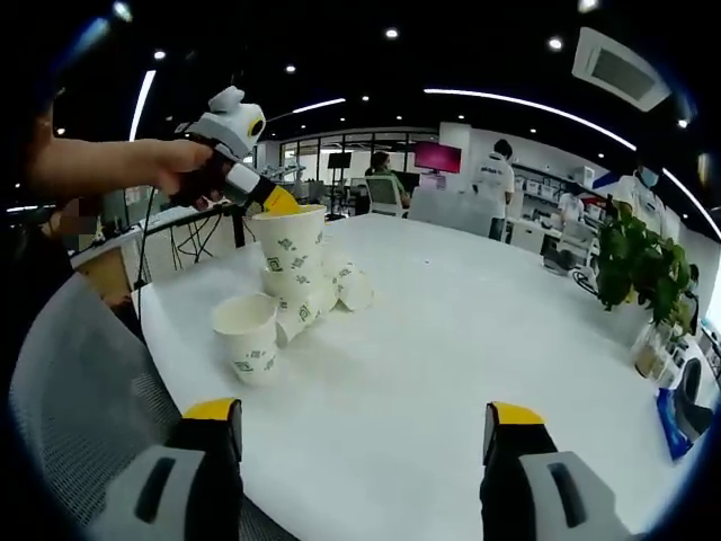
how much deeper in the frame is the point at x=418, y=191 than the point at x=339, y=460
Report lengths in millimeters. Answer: Approx. 1028mm
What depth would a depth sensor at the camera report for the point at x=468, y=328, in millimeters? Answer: Approx. 348mm
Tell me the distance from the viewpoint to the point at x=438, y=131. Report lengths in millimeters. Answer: Approx. 4046mm
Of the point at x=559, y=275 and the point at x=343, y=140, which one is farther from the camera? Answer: The point at x=343, y=140
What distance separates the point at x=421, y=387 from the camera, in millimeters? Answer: Approx. 244mm
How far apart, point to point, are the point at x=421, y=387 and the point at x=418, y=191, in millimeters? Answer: Approx. 1165mm
